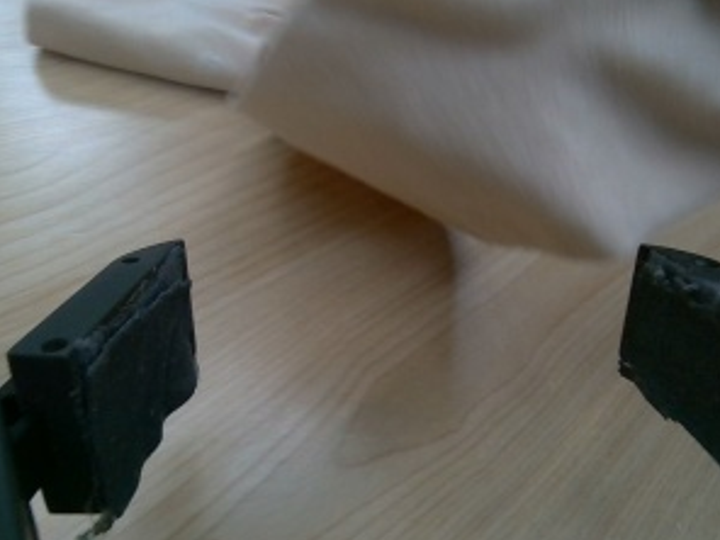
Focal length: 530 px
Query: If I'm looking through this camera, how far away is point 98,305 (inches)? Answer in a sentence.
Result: Along the camera's viewing axis, point 98,305 is 2.9 inches out.
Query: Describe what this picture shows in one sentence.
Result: Two black gripper jaws are spread open above a light wood-grain surface, with a blurry beige piece of fabric across the top of the view.
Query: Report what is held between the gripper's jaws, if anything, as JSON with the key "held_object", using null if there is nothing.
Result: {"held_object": null}
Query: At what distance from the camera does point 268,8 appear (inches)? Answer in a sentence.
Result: Point 268,8 appears at a camera distance of 9.1 inches.
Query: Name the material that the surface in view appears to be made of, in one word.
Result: Wood
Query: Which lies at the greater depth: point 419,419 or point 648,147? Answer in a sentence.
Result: Between point 419,419 and point 648,147, the more distant from the lens is point 419,419.
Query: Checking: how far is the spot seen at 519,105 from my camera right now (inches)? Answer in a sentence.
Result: The distance between the camera and the spot seen at 519,105 comes out to 4.2 inches.
